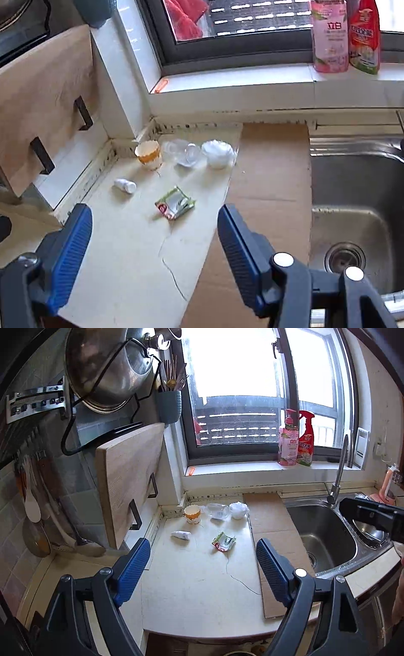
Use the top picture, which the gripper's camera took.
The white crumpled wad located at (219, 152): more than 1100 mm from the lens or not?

No.

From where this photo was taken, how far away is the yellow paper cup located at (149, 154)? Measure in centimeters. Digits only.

57.0

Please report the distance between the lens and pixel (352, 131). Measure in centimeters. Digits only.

55.0

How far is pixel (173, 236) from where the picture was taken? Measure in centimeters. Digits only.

44.8

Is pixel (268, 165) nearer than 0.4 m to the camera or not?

No.

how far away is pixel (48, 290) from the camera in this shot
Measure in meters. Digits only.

0.065

